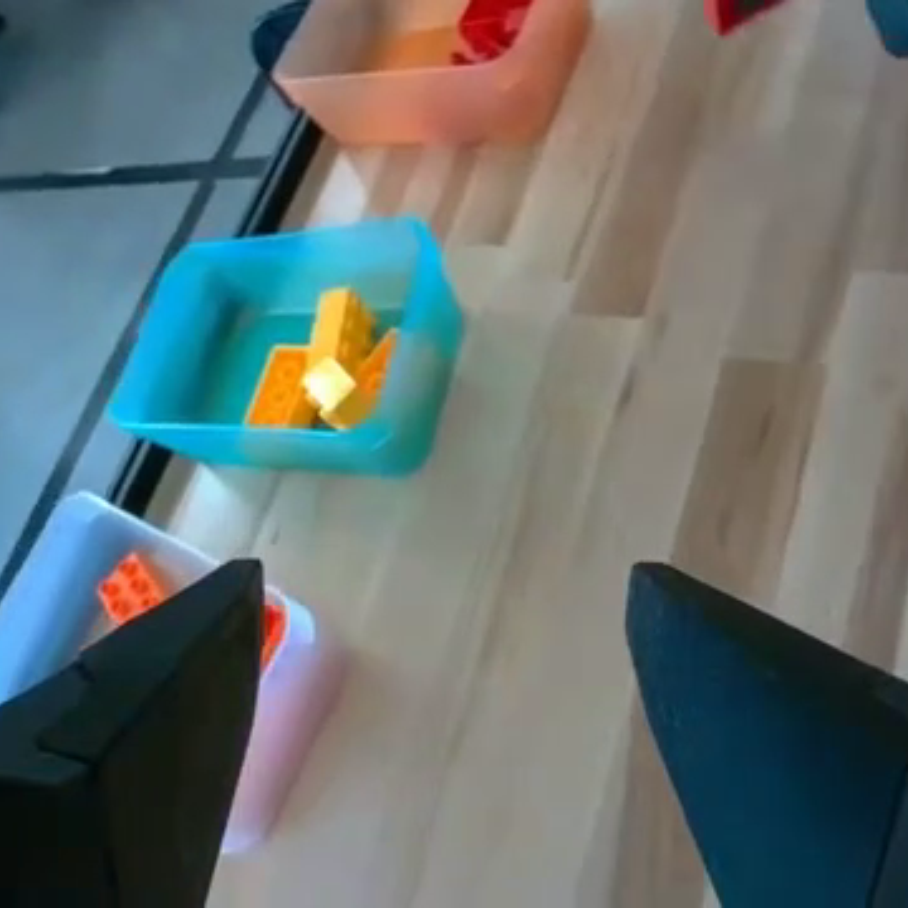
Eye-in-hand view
the block located at (132, 583) L/R - left
